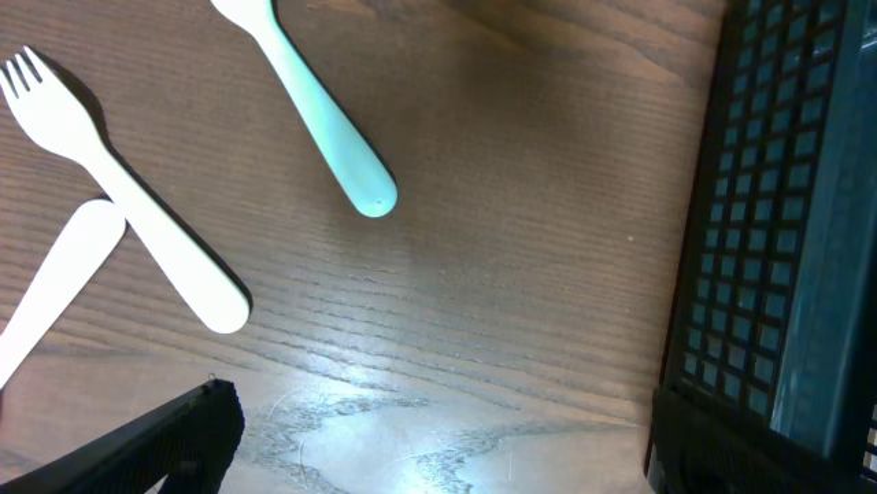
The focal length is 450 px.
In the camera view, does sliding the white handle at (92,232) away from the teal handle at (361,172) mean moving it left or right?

left

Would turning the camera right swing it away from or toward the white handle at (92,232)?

away from

